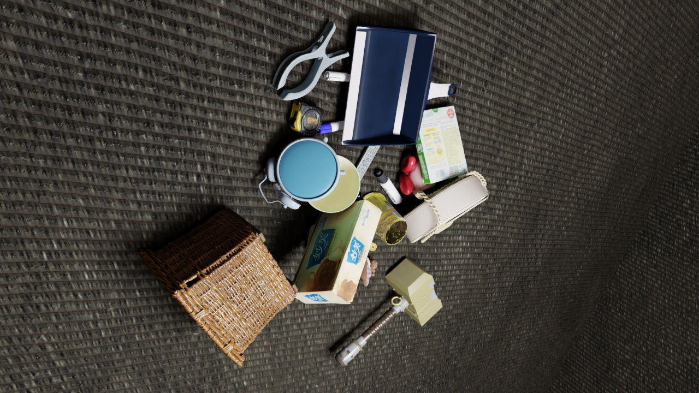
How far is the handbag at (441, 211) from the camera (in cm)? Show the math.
Edge pixels: (407, 231), (486, 183)
Real span ≈ 22.9 cm
Apparent span = √((486 - 407)² + (231 - 183)²) = 92 px
Focal length ≈ 500 px
Depth = focal length · real span / apparent span = 500 · 22.9 / 92 = 124.5 cm
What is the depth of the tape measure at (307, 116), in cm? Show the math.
Edge pixels: (289, 114), (321, 124)
Real span ≈ 6.5 cm
Apparent span = √((321 - 289)² + (124 - 114)²) = 34 px
Depth = focal length · real span / apparent span = 500 · 6.5 / 34 = 95.6 cm
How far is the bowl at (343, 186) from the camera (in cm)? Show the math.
Edge pixels: (352, 163), (323, 212)
Real span ≈ 11.9 cm
Apparent span = √((352 - 323)² + (212 - 163)²) = 57 px
Depth = focal length · real span / apparent span = 500 · 11.9 / 57 = 104.4 cm
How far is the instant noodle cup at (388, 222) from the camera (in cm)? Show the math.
Edge pixels: (363, 196), (402, 240)
Real span ≈ 13.7 cm
Apparent span = √((402 - 363)² + (240 - 196)²) = 59 px
Depth = focal length · real span / apparent span = 500 · 13.7 / 59 = 116.1 cm
